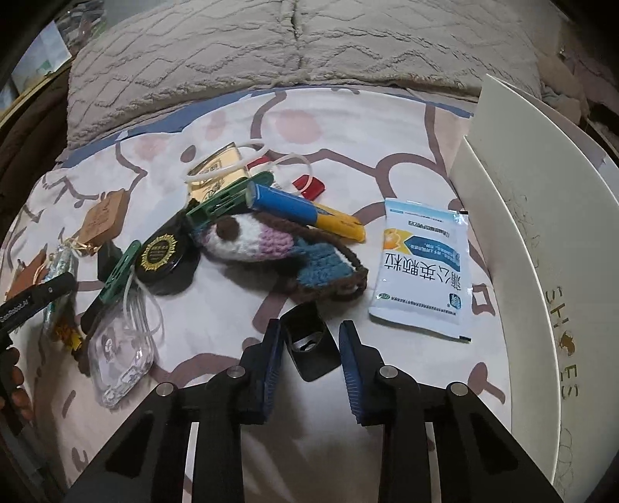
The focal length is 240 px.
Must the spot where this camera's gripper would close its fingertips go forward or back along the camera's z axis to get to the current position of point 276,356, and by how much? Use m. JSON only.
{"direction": "back", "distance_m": 0.036}

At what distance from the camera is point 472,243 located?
6.07 inches

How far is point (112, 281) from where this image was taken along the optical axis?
125 mm

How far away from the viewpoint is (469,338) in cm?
11.3

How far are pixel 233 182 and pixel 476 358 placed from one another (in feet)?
0.637

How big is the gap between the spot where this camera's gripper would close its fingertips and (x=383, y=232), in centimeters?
7.8

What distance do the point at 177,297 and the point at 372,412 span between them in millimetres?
136

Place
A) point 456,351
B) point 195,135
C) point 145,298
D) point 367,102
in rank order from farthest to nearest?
point 195,135, point 367,102, point 145,298, point 456,351

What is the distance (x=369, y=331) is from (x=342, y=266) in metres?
0.040

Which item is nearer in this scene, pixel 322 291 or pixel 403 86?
pixel 322 291

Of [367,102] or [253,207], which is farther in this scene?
[367,102]

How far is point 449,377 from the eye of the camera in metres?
0.106

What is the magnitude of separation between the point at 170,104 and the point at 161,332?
1.585ft

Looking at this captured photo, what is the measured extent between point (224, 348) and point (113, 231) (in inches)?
7.16

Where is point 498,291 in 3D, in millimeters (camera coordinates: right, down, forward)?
(133, 18, 131)

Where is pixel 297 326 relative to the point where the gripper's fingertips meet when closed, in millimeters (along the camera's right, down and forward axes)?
(-8, -7, -17)

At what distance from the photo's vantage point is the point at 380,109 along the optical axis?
199mm

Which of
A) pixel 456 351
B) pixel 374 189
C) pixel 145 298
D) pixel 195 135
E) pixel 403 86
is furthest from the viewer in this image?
pixel 403 86

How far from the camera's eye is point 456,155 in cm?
17.5

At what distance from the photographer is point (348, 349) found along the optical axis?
0.095m

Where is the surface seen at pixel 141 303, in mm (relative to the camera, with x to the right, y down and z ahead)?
(-115, 25, 129)

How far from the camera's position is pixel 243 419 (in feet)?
0.202

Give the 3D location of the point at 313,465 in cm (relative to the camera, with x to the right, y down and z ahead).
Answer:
(0.1, 10.0, 8.9)

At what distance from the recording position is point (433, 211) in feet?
0.529

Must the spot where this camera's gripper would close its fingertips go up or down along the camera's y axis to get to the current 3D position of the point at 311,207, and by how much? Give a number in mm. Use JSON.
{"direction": "up", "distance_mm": 69}

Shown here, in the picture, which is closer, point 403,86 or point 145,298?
point 145,298

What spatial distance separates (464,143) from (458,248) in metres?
0.099
